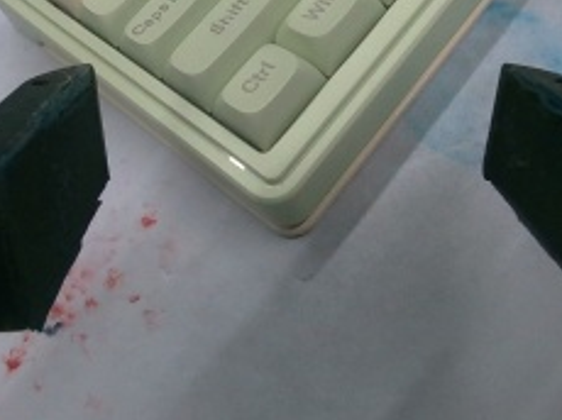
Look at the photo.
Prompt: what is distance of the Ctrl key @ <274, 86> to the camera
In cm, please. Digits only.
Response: 11.8

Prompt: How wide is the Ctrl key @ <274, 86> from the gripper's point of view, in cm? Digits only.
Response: 2.2

